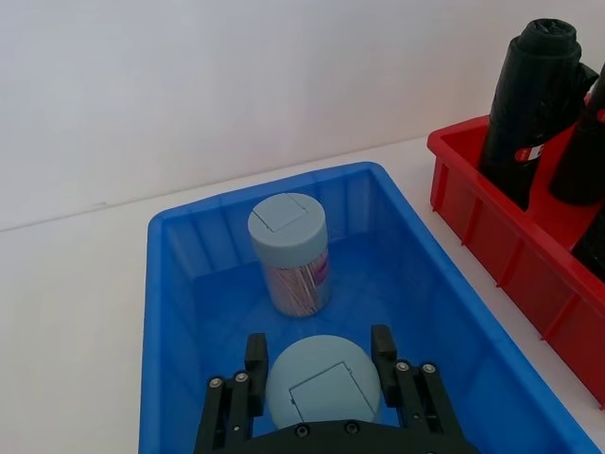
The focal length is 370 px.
(1) the depth at the spot at 250,151? Tell me briefly.
Solution: Looks like 0.390 meters.
(2) The blue box at 167,311: how much farther than the spot at 315,350? Tell me briefly.
Solution: The gap is 0.041 meters.
